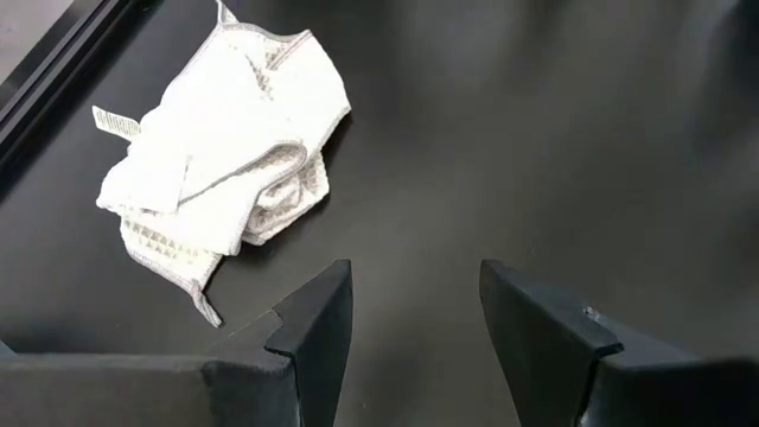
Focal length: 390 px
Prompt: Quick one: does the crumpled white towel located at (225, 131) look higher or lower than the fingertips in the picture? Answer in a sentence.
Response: The crumpled white towel located at (225, 131) is higher in the picture.

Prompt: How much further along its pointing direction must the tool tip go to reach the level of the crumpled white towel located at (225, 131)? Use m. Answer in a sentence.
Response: The forward offset of the crumpled white towel located at (225, 131) from the gripper's fingertips along the tool axis is 0.178 metres.

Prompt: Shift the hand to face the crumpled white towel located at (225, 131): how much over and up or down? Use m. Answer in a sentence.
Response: To point right at the crumpled white towel located at (225, 131), I need to shift 0.122 metres to the left and 0.020 metres up.

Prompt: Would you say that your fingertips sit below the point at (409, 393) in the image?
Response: No.

